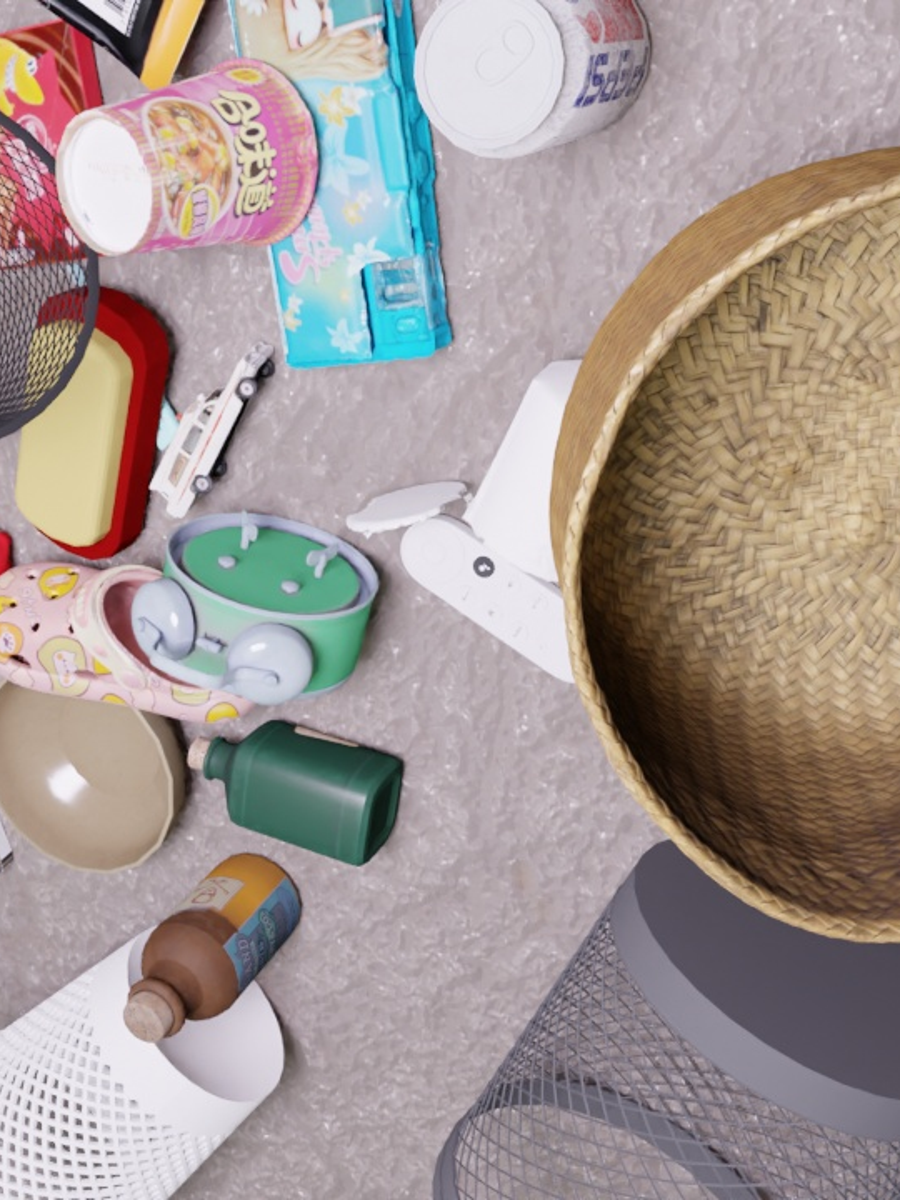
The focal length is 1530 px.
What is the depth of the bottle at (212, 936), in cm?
96.9
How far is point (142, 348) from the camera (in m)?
0.922
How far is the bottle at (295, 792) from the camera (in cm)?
95.2
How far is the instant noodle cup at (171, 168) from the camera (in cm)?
78.2
